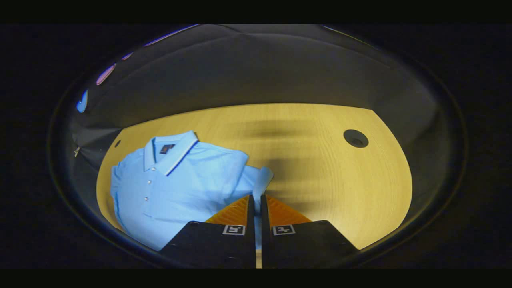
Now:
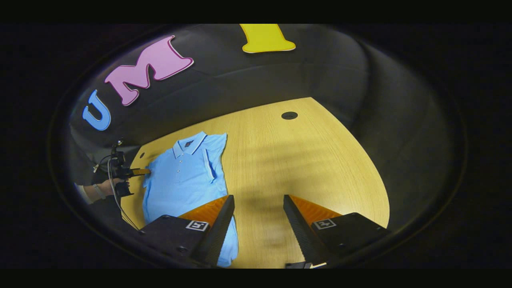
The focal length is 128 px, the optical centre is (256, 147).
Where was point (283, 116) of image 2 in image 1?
[347, 137]
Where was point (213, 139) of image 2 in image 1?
[210, 154]
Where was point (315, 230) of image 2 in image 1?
on the gripper
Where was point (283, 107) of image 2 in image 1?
[341, 117]
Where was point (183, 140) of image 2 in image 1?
[161, 138]
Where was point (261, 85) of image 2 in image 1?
[323, 71]
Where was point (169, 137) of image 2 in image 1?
[149, 125]
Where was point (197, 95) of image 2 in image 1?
[196, 62]
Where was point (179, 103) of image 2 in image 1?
[163, 74]
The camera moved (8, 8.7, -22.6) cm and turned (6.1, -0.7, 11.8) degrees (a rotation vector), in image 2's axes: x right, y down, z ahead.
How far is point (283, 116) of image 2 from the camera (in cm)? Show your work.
Match in image 1: (347, 137)
Lens distortion: too large to triangulate
Depth by eye ≈ 43.4 cm
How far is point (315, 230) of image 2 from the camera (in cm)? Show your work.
Match in image 1: it moves with the camera, so can't triangulate
Depth by eye ≈ 6.1 cm
